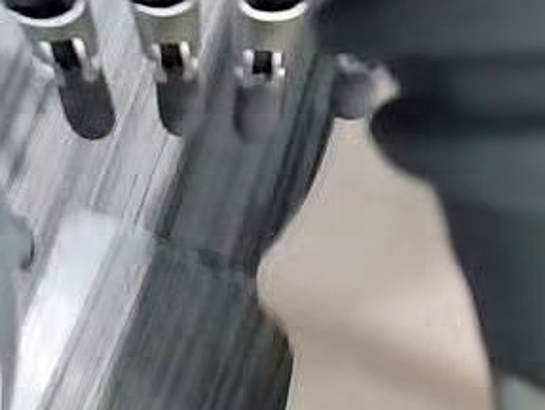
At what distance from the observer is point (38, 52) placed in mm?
132

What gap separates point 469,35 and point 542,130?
0.012 m

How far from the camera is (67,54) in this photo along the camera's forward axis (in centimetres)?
13.3

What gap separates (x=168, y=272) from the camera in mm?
645

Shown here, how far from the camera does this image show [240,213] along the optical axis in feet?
2.284

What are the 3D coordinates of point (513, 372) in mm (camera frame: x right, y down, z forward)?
(31, 22, 82)

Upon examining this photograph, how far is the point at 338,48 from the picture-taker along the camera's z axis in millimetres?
71

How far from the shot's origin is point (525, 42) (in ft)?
0.188

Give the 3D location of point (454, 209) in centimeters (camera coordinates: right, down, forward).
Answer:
(2.2, 0.0, 7.5)

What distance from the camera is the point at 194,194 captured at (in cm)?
66.9

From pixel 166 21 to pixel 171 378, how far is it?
1.816ft

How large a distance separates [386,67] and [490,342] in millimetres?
41

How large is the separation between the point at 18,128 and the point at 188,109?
450mm

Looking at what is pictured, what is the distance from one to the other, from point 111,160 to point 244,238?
0.612 ft

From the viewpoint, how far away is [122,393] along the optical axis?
2.022 feet

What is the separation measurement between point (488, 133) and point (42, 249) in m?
0.579

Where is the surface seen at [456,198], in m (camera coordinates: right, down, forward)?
(0.021, -0.001, 0.072)

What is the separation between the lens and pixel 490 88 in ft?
0.205
